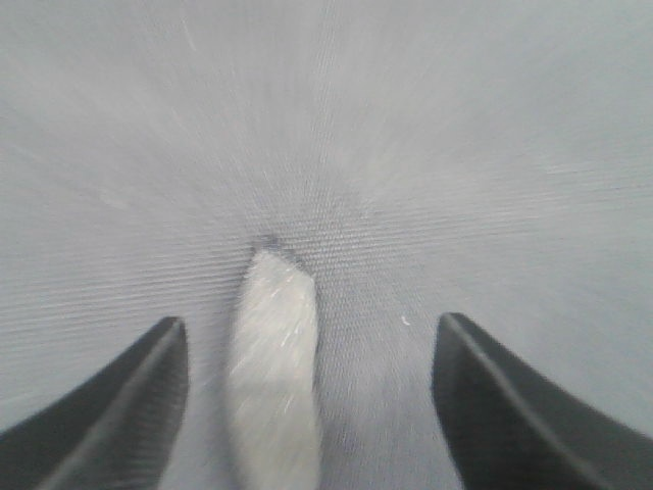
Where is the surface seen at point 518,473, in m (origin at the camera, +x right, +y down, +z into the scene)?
(0.031, 0.038, 0.076)

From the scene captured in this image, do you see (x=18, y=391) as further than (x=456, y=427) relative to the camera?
Yes

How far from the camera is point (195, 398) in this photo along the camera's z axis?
21.9cm

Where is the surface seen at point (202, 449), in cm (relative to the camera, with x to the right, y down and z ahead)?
(-4.7, 9.6, 21.6)

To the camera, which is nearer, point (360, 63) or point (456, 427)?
point (456, 427)

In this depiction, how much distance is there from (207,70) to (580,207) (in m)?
0.200

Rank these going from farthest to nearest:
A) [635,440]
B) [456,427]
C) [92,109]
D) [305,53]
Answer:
[305,53], [92,109], [456,427], [635,440]

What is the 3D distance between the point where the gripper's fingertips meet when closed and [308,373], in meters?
0.100

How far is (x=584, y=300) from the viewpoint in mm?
252

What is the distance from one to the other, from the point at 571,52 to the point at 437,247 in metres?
0.137

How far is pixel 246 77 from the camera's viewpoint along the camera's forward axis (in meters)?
0.247

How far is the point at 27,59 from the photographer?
23.3 centimetres

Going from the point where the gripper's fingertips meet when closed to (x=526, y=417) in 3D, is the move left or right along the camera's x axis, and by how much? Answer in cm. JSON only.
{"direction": "right", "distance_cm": 3.2}

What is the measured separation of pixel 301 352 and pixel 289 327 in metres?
0.012

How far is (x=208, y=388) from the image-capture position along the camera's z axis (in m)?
0.220

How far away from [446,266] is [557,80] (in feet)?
0.402

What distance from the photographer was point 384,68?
0.259 m

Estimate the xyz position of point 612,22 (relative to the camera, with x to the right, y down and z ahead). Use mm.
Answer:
(169, -113, 287)

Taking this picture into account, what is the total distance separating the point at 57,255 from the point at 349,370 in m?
0.137

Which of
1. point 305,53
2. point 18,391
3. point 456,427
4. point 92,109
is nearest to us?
point 456,427

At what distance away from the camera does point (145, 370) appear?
88 millimetres

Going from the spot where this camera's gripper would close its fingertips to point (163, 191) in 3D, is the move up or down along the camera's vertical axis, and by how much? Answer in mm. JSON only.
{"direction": "up", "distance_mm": 44}

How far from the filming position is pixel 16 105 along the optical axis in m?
0.229

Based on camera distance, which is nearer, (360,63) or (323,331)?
(323,331)

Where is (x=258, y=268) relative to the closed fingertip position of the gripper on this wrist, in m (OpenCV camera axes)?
(-0.024, -0.010, 0.100)

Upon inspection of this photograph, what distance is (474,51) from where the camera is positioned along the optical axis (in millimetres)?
270
